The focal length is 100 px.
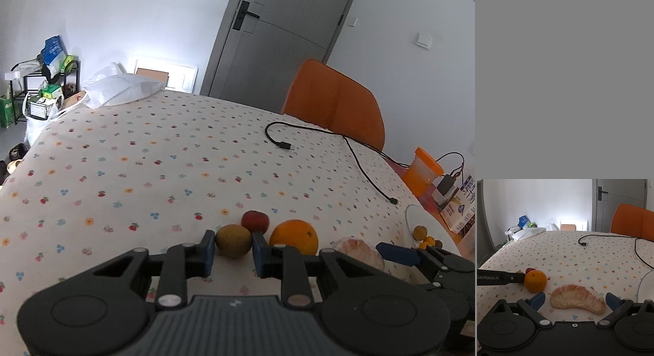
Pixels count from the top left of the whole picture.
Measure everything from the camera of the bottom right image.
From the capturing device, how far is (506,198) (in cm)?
150.6

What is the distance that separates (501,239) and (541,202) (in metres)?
1.50

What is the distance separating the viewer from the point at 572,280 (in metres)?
0.20

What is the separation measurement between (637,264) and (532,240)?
0.39 metres

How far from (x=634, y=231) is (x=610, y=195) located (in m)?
1.07

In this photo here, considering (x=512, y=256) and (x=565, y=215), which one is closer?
(x=512, y=256)

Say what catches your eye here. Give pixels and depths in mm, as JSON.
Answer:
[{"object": "peeled pomelo wedge", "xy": [578, 298], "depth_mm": 149}, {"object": "white plate", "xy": [653, 279], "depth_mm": 135}, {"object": "orange", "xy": [535, 280], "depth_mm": 170}]

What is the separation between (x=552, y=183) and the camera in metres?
1.24

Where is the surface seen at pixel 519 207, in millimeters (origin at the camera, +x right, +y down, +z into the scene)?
(-956, -1188, 1617)

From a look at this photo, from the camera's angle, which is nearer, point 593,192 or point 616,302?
point 616,302

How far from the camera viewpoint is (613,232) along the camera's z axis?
1.707ft

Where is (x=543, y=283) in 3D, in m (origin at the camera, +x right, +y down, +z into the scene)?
(-0.039, 0.029, 0.178)

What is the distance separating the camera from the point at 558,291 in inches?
6.37

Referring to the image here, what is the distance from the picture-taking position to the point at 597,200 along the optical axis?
1254 millimetres

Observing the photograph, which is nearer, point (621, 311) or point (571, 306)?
point (621, 311)

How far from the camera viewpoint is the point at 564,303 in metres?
0.15

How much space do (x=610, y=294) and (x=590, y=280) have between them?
0.273ft

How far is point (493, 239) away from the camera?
2.25 meters
